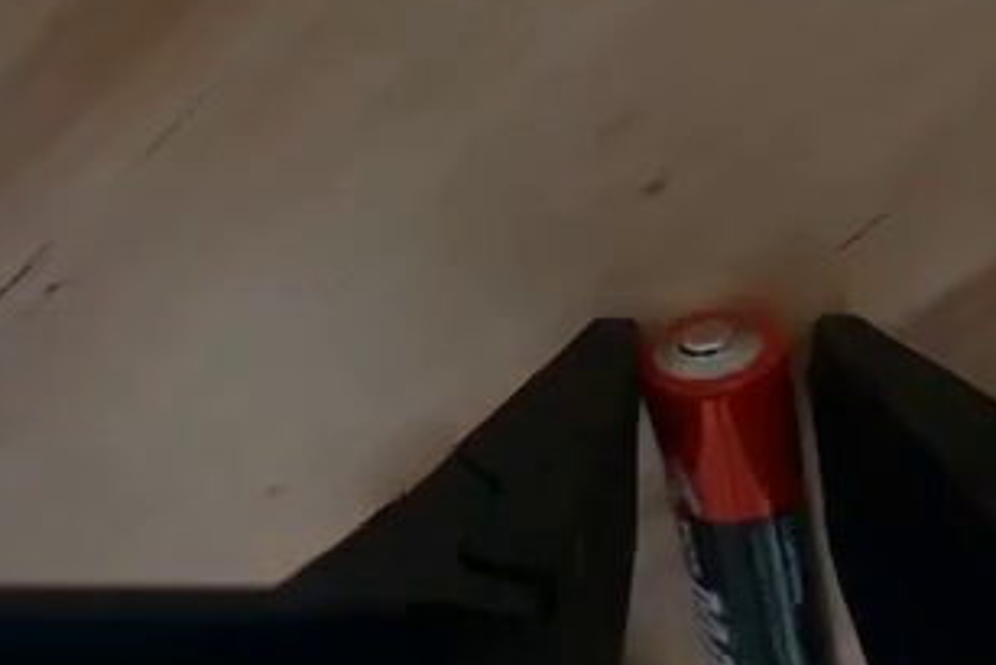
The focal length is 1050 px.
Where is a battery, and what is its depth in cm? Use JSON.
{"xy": [738, 533], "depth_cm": 9.9}
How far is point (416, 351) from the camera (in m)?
0.10
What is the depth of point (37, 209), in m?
0.10
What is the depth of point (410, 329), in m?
0.10
